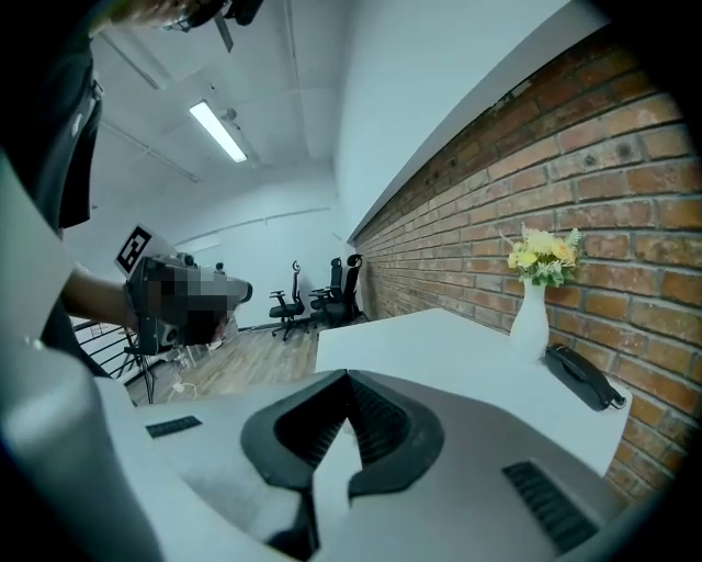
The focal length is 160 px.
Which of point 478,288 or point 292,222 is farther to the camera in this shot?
point 292,222

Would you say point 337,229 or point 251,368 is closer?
point 251,368

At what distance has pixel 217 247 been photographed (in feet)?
8.245

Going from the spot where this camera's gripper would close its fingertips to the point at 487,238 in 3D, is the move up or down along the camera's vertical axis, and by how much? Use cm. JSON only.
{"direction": "up", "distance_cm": 20.6}

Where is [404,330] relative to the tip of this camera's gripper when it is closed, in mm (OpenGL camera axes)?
(208, -121, -499)

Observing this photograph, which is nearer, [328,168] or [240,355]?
[240,355]

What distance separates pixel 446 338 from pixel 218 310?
22.95 inches

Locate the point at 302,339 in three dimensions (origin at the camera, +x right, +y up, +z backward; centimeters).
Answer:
(-66.6, -73.0, -211.8)

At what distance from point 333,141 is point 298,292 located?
2542 millimetres

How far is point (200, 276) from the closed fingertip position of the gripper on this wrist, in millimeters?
160

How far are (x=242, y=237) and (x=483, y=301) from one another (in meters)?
3.268

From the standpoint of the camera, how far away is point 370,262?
199.2 centimetres

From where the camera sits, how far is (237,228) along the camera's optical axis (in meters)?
2.512

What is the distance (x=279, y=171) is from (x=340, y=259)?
200.2 centimetres

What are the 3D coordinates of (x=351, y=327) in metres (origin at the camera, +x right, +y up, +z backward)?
(-0.001, -0.185, -0.710)

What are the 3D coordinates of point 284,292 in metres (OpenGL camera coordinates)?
(-1.154, -0.121, -2.728)

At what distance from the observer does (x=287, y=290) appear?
107.76 inches

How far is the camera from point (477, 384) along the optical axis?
0.880ft

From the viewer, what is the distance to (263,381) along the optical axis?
1.304 meters

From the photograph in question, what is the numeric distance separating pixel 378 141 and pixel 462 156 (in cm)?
53.0

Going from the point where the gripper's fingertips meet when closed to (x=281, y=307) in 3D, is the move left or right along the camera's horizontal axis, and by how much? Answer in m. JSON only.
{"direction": "left", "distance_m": 1.036}

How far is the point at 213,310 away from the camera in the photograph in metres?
0.153

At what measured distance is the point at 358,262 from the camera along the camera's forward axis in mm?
1975

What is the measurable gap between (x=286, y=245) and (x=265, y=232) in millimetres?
448

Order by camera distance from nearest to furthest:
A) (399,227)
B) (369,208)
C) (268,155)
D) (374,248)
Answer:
(399,227), (369,208), (374,248), (268,155)

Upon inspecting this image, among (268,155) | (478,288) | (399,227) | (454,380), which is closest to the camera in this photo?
(454,380)

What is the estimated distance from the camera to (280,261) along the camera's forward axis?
2.690 m
